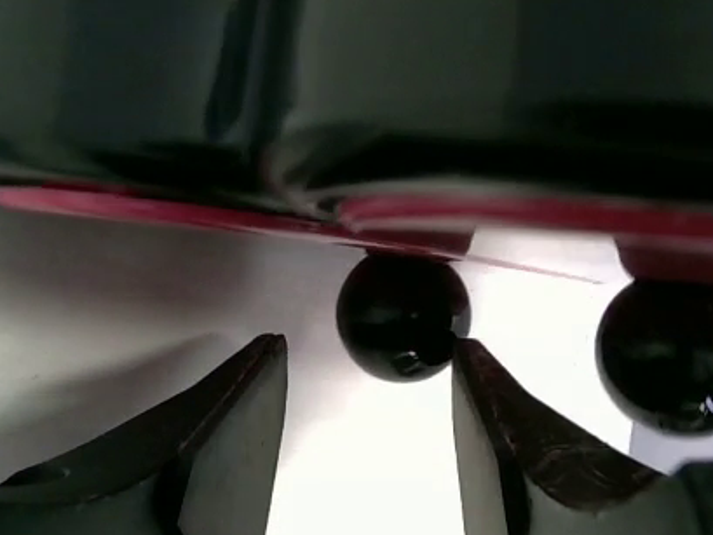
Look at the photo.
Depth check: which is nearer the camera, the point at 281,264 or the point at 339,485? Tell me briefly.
Closer: the point at 281,264

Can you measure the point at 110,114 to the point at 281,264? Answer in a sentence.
They're about 0.107 m apart.

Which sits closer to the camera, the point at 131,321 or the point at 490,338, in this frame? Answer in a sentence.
The point at 131,321 is the nearer one.

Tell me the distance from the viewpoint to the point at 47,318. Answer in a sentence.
Its depth is about 0.122 m.

